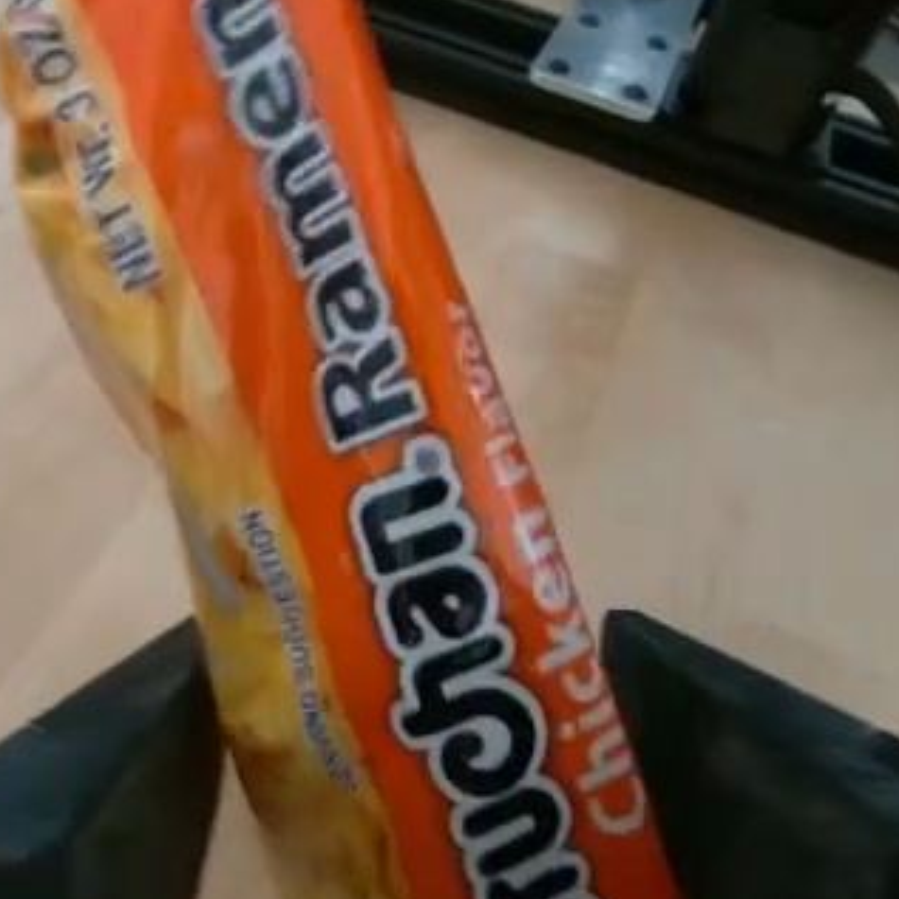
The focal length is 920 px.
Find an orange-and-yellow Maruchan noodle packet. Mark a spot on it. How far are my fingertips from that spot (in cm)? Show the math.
Where the fingertips would meet: pixel (419, 666), depth ≈ 11.0 cm
Orange-and-yellow Maruchan noodle packet: pixel (242, 245), depth ≈ 7.5 cm
Ahead = object depth − fingertip depth = 7.5 − 11.0 = -3.5 cm
Right of the fingertips ≈ -1.8 cm
Down from the fingertips ≈ -4.0 cm
Straight-line distance = √(ahead² + right² + down²) = √((-3.5)² + (-1.8)² + (-4.0)²) = 5.6 cm
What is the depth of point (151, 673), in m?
0.087
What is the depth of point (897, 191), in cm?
32.9
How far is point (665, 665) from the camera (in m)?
0.089
